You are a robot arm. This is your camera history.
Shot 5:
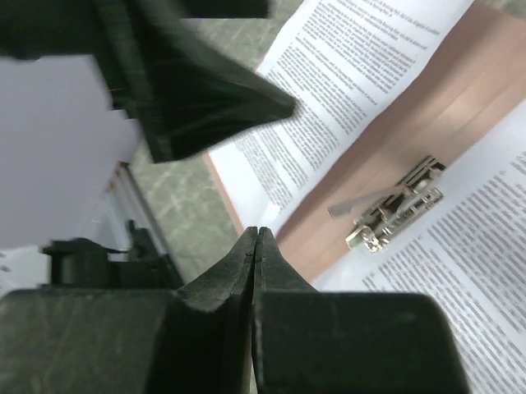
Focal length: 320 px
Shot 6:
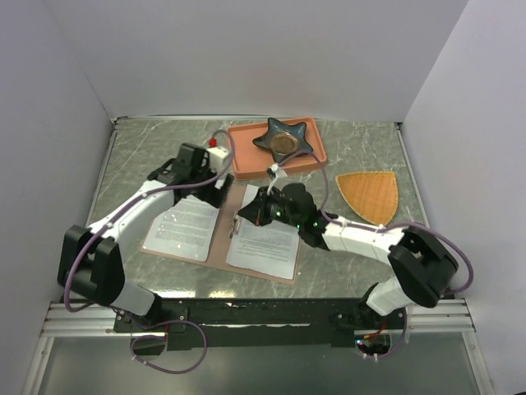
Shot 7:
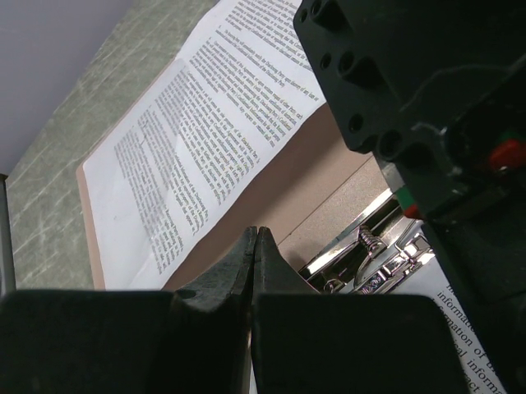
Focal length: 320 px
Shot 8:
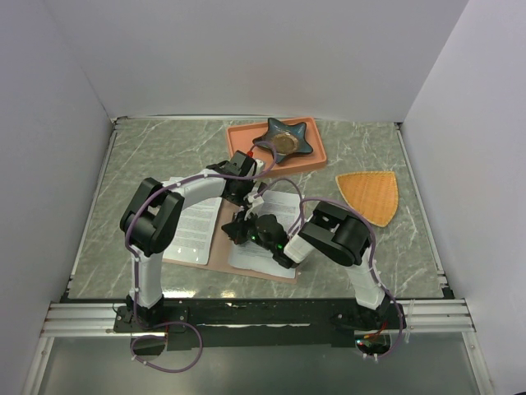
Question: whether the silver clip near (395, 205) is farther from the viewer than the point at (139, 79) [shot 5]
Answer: Yes.

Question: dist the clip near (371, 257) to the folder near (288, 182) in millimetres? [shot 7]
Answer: 61 millimeters

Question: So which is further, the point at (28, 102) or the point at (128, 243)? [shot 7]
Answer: The point at (28, 102), by depth.

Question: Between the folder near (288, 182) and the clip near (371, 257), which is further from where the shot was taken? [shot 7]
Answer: The folder is more distant.

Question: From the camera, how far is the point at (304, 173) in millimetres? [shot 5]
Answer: Somewhere near 330 millimeters.

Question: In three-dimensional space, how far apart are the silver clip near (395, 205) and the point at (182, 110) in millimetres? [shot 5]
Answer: Looks like 181 millimeters.

